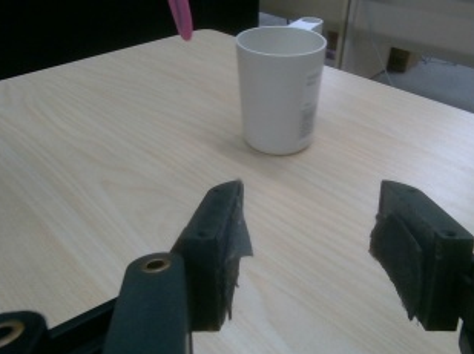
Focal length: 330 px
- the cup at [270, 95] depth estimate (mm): 271
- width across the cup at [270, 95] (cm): 6.8
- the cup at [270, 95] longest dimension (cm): 11.5
